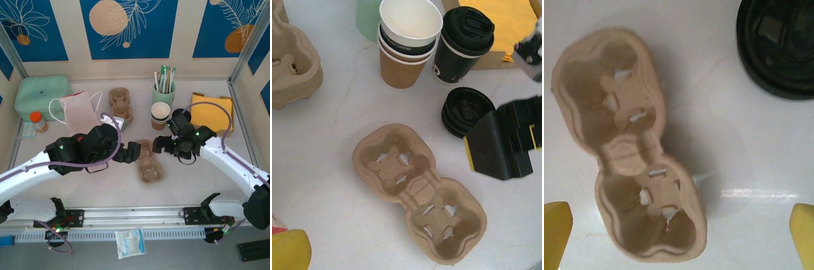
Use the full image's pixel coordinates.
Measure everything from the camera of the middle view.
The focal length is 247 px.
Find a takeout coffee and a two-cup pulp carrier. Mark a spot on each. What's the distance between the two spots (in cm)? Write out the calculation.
Takeout coffee: pixel (462, 45), depth ≈ 37.2 cm
Two-cup pulp carrier: pixel (419, 191), depth ≈ 34.3 cm
Gap across the image ≈ 22.5 cm
Depth gap = 37.2 − 34.3 = 2.9 cm
Total distance = √(gap across the image² + depth gap²) = √(22.5² + 2.9²) = 22.7 cm
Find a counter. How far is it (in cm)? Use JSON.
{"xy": [334, 244], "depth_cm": 32.9}
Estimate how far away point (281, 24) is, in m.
0.34
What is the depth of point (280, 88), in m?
0.30
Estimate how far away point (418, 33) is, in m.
0.34
